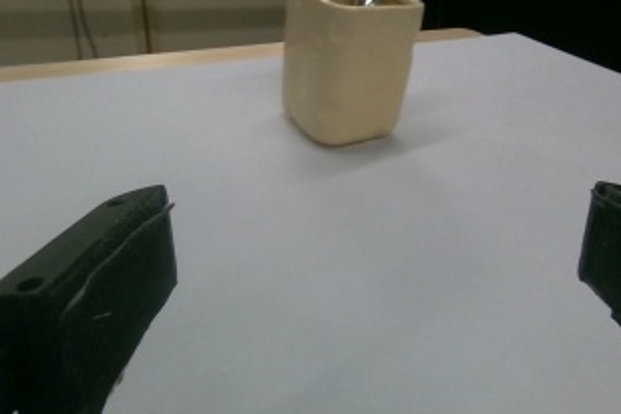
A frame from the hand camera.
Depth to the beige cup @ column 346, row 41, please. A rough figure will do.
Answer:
29 centimetres
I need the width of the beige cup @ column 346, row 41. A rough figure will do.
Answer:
10 centimetres
